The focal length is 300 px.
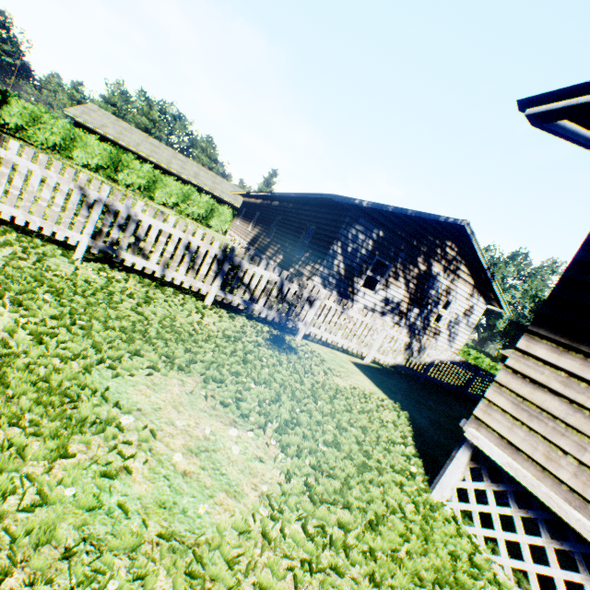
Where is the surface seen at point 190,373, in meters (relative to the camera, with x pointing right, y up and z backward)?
(-1.26, -0.95, -3.56)

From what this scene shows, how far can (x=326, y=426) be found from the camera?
4.06 m

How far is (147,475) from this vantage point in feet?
7.02

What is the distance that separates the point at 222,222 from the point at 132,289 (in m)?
26.4

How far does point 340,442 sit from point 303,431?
2.08 ft

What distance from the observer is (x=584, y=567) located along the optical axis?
2562 millimetres

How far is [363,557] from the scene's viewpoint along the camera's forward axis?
2.37 metres

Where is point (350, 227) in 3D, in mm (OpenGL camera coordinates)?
(2180, 2649, -11531)

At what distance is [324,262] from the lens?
38.1 feet

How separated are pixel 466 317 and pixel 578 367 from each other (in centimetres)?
1419

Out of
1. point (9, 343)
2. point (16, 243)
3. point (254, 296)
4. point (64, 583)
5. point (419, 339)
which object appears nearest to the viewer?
point (64, 583)

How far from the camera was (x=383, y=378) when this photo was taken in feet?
26.4

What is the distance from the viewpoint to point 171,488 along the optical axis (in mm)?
2145

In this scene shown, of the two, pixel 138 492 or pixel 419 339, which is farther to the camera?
pixel 419 339

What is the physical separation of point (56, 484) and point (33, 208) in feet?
26.3

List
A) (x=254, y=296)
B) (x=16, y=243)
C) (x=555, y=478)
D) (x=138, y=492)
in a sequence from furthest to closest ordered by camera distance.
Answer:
(x=254, y=296) > (x=16, y=243) > (x=555, y=478) > (x=138, y=492)

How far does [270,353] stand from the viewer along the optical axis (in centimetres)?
553

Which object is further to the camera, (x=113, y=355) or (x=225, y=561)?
(x=113, y=355)

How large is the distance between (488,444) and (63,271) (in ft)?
20.5

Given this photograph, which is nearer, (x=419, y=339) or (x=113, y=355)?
(x=113, y=355)

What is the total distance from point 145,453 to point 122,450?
200 mm

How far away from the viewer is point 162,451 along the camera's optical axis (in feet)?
7.88

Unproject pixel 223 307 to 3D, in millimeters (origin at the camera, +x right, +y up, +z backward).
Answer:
(-1710, -298, -7062)
